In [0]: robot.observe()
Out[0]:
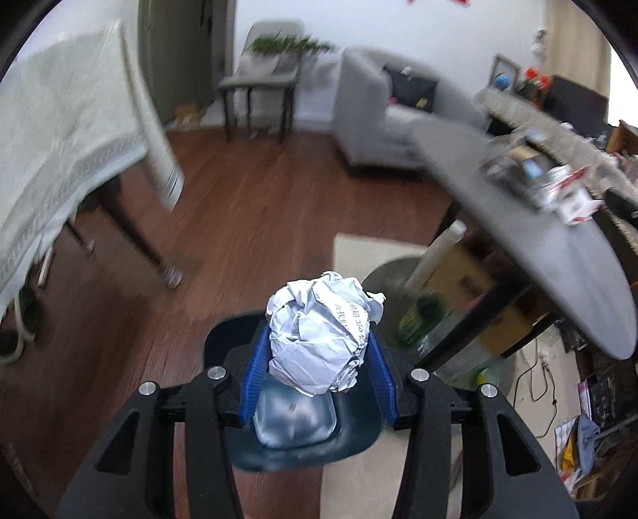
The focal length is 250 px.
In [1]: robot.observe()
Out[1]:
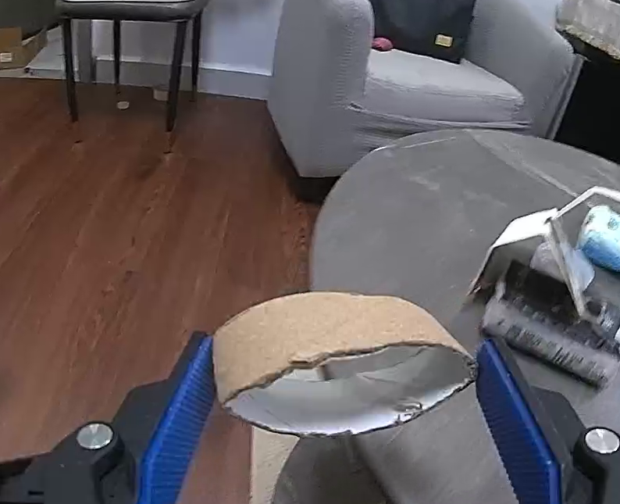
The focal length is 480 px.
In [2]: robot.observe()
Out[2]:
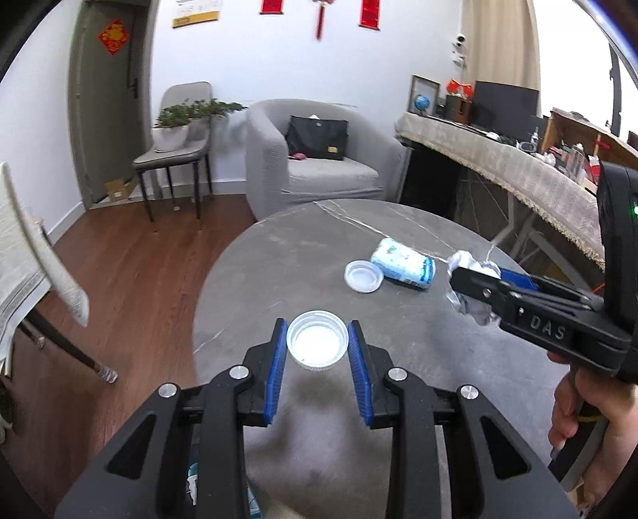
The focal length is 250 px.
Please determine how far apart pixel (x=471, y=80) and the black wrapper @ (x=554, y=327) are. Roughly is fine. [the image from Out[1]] 109 cm
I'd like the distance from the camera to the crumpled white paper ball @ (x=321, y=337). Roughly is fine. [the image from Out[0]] 10 cm
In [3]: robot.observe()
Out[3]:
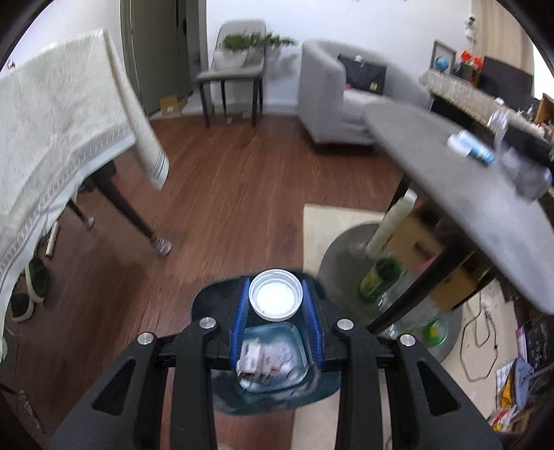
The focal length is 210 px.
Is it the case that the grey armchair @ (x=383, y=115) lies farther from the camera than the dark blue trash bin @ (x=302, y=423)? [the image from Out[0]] yes
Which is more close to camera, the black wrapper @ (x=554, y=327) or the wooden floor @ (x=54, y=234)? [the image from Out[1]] the black wrapper
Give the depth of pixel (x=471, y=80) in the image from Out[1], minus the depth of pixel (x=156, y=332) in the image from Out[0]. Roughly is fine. 57 cm
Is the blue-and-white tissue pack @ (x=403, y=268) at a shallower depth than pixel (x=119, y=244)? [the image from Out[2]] yes
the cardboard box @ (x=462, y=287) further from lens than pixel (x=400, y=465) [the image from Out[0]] no
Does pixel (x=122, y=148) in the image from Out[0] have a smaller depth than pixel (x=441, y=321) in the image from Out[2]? no
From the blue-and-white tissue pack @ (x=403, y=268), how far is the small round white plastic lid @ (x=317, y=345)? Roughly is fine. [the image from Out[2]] 17 cm
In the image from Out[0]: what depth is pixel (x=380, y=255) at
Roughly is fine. 83 cm
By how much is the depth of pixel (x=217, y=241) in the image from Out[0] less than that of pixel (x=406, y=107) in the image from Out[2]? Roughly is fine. 59 cm
